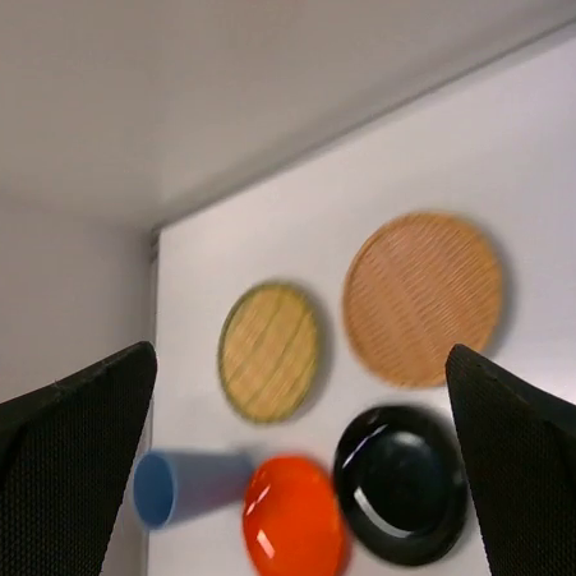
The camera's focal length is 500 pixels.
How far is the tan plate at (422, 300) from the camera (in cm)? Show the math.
Actual span ≈ 17.3 cm
Opposite edges: (424, 212), (424, 387)
Span in pixels = 387 - 212 = 175 px
Depth = focal length × actual span / span in pixels = 500 × 17.3 / 175 = 49.4 cm
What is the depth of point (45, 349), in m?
0.735
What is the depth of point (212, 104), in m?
0.553
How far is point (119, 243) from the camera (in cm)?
86.2
